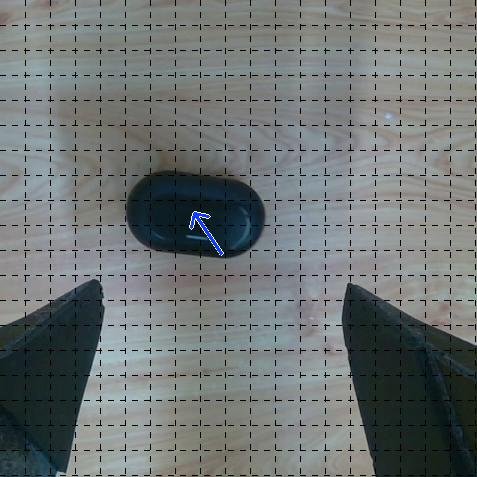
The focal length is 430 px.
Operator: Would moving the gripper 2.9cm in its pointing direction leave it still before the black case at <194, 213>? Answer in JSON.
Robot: {"answer": true}
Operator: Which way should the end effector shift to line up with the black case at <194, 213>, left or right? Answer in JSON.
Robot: {"answer": "left"}
